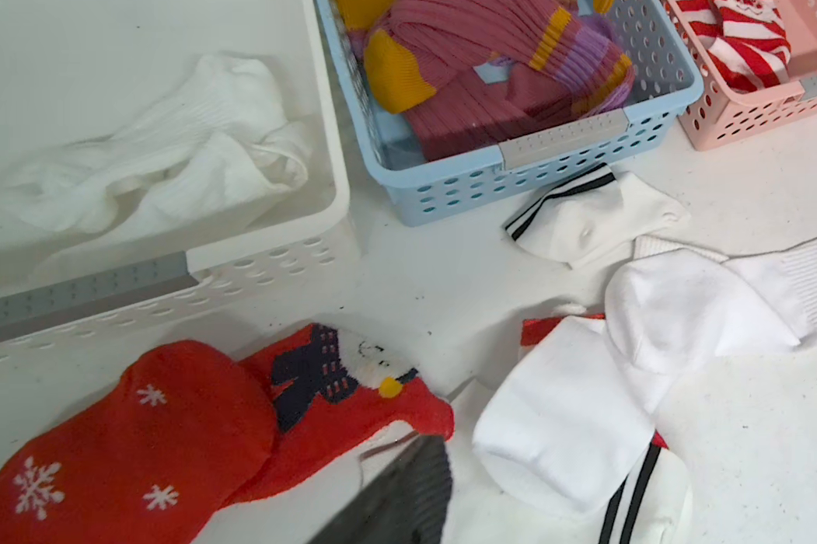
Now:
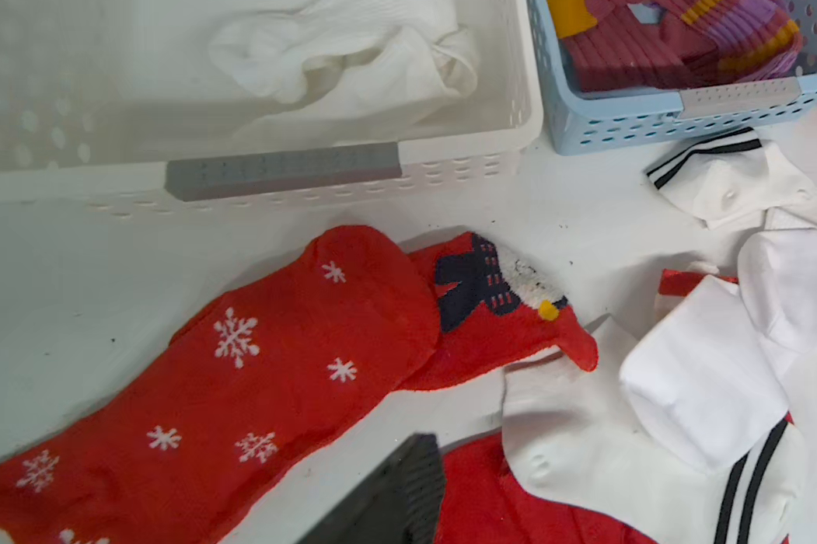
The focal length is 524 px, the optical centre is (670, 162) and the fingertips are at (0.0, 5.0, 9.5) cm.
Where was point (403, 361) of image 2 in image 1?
[233, 473]
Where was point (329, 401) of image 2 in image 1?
[149, 533]
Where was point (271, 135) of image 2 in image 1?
[65, 268]
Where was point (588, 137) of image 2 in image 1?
[429, 205]
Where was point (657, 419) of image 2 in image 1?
[517, 476]
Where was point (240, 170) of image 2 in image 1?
[2, 313]
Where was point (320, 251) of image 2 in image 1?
[135, 376]
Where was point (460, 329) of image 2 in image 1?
[297, 427]
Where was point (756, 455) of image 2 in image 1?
[631, 488]
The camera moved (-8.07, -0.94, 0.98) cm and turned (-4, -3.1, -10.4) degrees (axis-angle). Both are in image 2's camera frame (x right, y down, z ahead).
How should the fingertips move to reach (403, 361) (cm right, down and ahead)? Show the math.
Match in image 1: (233, 473)
Lens distortion: small
With the camera's turn undone = (233, 473) rotated by (4, 3.1, 10.4) degrees = (250, 340)
Disparity in x = 250 - 403 = -153 px
Pixels from centre = 250 - 670 = -420 px
Depth = (focal length * move right - pixels from centre * move ahead) / disparity = (524 * (-8.07) - (-420) * 0.98) / (-153) = (-4228.68 - (-411.6)) / (-153) = -3817.08 / (-153) = 24.9 cm
Right of the camera ~ -12.6 cm
Down from the camera ~ 8.9 cm
Offset = (right, down, depth) - fingertips = (-12.6, 8.9, 24.9) - (0.0, 5.0, 9.5) = (-12.6, 3.9, 15.4) cm
Would the fingertips close on that exact spot? no
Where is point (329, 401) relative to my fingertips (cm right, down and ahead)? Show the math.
Match in image 1: (149, 533)
Lens distortion: small
With the camera's turn undone = (149, 533) rotated by (4, 3.1, 10.4) degrees = (171, 377)
Disparity in x = 171 - 329 = -158 px
Pixels from centre = 171 - 670 = -499 px
Depth = (focal length * move right - pixels from centre * move ahead) / disparity = (524 * (-8.07) - (-499) * 0.98) / (-158) = (-4228.68 - (-489.02)) / (-158) = -3739.66 / (-158) = 23.7 cm
Right of the camera ~ -15.4 cm
Down from the camera ~ 10.2 cm
Offset = (right, down, depth) - fingertips = (-15.4, 10.2, 23.7) - (0.0, 5.0, 9.5) = (-15.4, 5.2, 14.2) cm
Would the fingertips close on that exact spot? no
